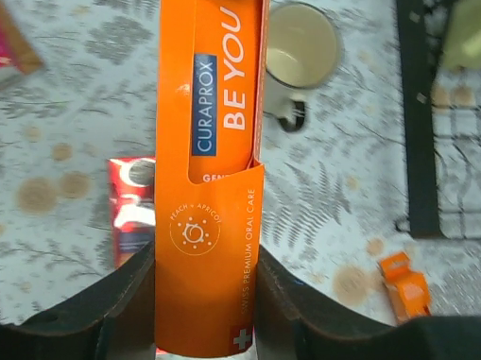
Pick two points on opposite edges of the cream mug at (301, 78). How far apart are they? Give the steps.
Physical size ≈ 12.3 cm
Opposite edges: (298, 129), (307, 5)
Apparent size = √((307 − 298)² + (129 − 5)²) = 124 px
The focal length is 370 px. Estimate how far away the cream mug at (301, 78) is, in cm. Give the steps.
Distance = focal length × physical size / apparent size = 370 × 12.3 / 124 = 36.7 cm
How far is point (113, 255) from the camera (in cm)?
39.9
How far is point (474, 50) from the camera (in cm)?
38.7
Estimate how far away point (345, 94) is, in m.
0.454
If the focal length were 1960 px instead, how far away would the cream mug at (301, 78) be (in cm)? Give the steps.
Distance = focal length × physical size / apparent size = 1960 × 12.3 / 124 = 194.4 cm
